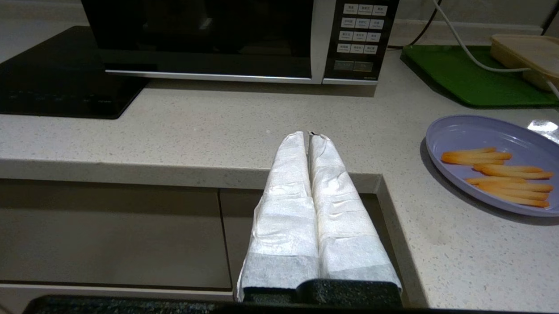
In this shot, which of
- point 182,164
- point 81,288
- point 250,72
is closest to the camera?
point 182,164

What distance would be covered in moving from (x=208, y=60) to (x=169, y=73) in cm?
7.5

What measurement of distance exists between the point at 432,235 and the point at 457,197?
79 mm

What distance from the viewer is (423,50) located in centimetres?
71.6

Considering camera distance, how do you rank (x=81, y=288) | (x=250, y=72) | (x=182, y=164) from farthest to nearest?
(x=81, y=288) → (x=250, y=72) → (x=182, y=164)

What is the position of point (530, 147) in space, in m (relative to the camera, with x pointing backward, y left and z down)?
(-0.427, -0.378, -0.014)

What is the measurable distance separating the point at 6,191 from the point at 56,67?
10.59 inches

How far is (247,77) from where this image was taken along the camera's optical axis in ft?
1.63

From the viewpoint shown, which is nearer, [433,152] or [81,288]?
[433,152]

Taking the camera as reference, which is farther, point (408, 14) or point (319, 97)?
point (408, 14)

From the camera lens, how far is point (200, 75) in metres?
0.50

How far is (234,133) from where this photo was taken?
43.8cm

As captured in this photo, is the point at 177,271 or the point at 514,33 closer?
the point at 177,271

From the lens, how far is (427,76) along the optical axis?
62.1 centimetres

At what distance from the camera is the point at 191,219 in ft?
1.57

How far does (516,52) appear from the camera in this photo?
0.62 m

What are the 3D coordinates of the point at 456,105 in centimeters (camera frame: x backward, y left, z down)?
(-52.8, -32.7, -9.5)

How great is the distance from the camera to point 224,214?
0.47 meters

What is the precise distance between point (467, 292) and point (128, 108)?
52.6 centimetres

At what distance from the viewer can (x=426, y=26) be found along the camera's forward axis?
79.0cm

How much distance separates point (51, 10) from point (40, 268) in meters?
0.72

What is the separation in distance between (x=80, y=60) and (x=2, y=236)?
373mm

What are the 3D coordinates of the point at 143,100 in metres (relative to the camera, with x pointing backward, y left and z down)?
(-0.502, 0.239, -0.099)
